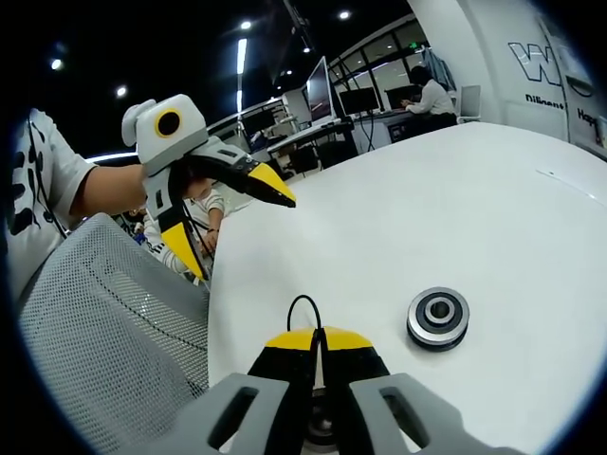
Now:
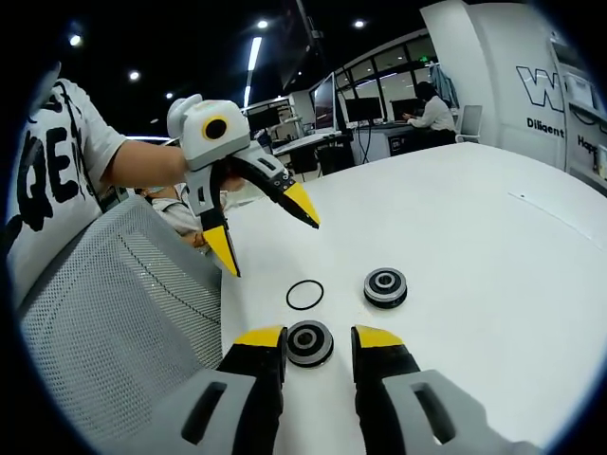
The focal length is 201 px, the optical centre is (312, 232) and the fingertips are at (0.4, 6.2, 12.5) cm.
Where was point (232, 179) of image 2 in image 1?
[198, 182]
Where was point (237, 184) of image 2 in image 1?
[204, 187]
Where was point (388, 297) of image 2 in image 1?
[446, 338]
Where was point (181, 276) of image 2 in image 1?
[166, 309]
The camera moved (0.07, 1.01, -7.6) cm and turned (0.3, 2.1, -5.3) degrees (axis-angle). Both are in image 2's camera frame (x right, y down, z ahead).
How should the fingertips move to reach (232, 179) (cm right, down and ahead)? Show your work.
Same point in image 1: (198, 182)
Lens distortion: too large to triangulate
Estimated depth ≈ 23.2 cm
Right of the camera ≈ -9.9 cm
Down from the camera ≈ -6.7 cm
Offset = (right, down, depth) − fingertips = (-9.9, -6.7, 23.2) − (0.4, 6.2, 12.5) = (-10.3, -12.9, 10.7) cm
Between the fingers? no
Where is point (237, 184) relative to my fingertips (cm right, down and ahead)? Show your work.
Same point in image 1: (204, 187)
Lens distortion: too large to triangulate
Estimated depth ≈ 24.4 cm
Right of the camera ≈ -9.7 cm
Down from the camera ≈ -6.3 cm
Offset = (right, down, depth) − fingertips = (-9.7, -6.3, 24.4) − (0.4, 6.2, 12.5) = (-10.1, -12.5, 11.9) cm
Between the fingers? no
